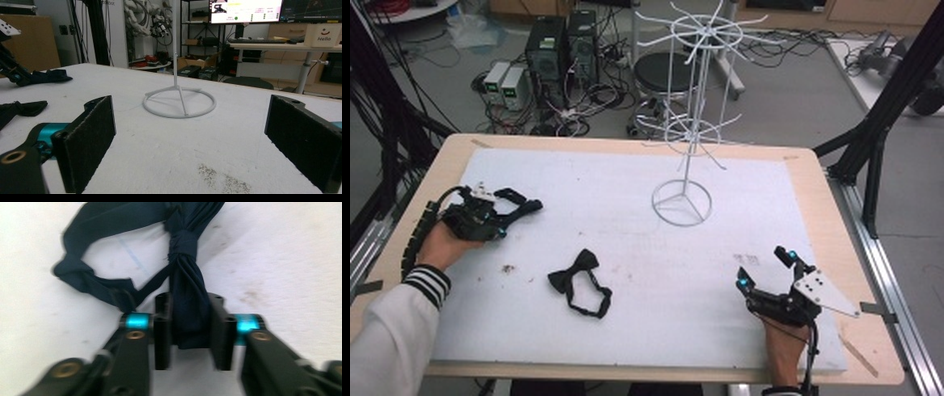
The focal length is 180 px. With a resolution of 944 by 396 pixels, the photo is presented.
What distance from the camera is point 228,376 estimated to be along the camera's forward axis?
4.10 inches

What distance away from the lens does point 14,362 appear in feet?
0.401

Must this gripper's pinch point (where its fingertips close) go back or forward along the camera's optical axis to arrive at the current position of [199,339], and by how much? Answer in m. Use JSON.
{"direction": "back", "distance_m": 0.027}

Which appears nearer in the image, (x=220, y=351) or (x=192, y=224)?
(x=220, y=351)

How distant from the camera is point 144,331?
7.2 cm

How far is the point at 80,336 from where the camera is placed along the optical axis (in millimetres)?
121

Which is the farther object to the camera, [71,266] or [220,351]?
[71,266]

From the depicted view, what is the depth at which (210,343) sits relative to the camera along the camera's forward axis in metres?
0.086

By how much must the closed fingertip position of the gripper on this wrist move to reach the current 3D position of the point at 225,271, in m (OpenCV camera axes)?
(0.028, -0.026, 0.006)

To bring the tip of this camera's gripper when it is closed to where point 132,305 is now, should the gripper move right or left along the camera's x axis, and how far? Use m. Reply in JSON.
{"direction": "left", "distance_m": 0.031}

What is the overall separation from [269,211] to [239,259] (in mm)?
43

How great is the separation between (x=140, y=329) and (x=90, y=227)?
0.082 m

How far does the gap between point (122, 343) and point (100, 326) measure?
6.4cm

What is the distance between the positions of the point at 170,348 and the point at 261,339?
0.128 ft

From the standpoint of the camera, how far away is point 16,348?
0.124 meters

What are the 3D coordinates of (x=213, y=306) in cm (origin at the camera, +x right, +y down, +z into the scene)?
(2.0, 0.4, 8.3)

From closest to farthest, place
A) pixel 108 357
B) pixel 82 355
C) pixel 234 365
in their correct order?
pixel 108 357 → pixel 234 365 → pixel 82 355

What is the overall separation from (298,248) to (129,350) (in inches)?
4.98

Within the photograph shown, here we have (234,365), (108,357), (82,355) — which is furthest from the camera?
(82,355)

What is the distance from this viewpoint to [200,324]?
0.279 ft

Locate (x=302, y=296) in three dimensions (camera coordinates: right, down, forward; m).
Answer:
(0.083, -0.001, 0.110)

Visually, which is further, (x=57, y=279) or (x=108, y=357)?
(x=57, y=279)

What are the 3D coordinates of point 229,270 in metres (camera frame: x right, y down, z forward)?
(0.040, -0.019, 0.119)

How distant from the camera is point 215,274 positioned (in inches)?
4.71

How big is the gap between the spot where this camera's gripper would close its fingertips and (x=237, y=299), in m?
0.035

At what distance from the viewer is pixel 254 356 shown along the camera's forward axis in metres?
0.062

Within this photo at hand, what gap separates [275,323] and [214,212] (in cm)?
8.3
